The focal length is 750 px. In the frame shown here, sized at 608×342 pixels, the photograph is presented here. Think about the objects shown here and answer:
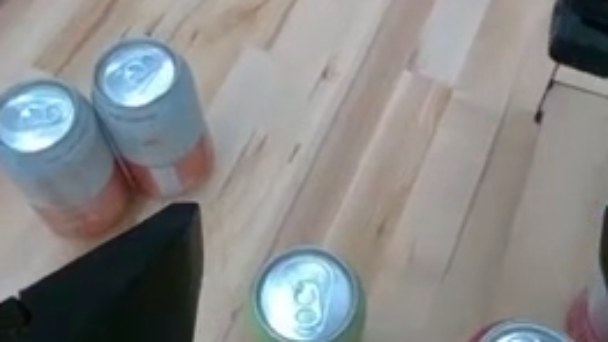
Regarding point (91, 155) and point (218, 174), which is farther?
point (218, 174)

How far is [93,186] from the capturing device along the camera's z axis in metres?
0.499

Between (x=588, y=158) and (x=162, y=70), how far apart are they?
29.9cm

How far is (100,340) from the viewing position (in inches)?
2.88

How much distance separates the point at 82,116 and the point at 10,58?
20.8 cm

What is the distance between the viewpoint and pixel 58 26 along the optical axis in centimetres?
64.4

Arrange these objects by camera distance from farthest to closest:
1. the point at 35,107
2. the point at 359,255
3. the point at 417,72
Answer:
1. the point at 417,72
2. the point at 359,255
3. the point at 35,107

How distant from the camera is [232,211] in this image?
0.556 metres

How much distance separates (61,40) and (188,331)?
583 mm

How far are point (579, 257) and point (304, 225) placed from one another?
0.191 metres

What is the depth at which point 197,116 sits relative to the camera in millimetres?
505

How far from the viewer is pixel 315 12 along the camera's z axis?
65.2 centimetres

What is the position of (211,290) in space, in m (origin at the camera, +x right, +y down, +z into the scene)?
(-0.063, 0.081, 0.527)

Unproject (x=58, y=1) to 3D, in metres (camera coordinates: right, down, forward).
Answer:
(-0.215, -0.150, 0.658)

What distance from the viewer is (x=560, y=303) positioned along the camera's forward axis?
0.471 m

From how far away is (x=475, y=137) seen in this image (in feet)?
1.921

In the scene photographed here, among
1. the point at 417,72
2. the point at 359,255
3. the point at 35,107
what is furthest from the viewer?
the point at 417,72

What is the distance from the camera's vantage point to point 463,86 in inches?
24.02

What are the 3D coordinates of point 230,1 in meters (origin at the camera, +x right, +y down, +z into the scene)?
(-0.065, -0.151, 0.658)

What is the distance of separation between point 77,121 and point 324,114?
0.685 ft

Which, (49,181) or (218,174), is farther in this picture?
(218,174)

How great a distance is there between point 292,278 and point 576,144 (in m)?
0.248

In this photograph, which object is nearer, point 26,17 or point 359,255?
point 359,255
